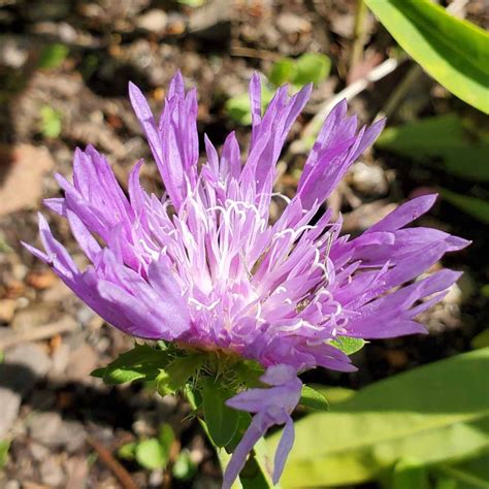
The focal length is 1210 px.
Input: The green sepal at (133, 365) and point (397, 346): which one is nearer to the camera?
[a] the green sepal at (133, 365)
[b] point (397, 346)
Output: a
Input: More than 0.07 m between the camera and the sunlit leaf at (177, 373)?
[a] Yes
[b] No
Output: a
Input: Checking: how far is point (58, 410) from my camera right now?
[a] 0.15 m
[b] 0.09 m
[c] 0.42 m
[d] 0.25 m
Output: d
